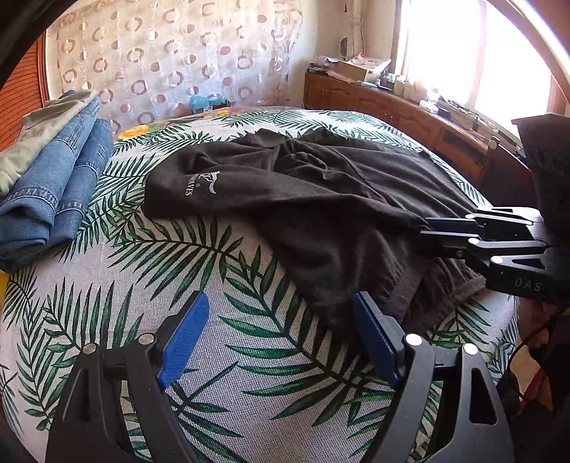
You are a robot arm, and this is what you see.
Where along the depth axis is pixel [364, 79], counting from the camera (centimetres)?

About 128.1 centimetres.

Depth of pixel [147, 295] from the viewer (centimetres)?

Depth: 12.0 centimetres.

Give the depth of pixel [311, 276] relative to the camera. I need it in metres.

It's 0.134 metres away.

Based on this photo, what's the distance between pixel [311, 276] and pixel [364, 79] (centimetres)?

Best guess: 182.3 centimetres.

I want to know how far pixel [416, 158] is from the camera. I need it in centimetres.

28.2 centimetres, roughly.

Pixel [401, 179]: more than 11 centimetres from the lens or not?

Yes.

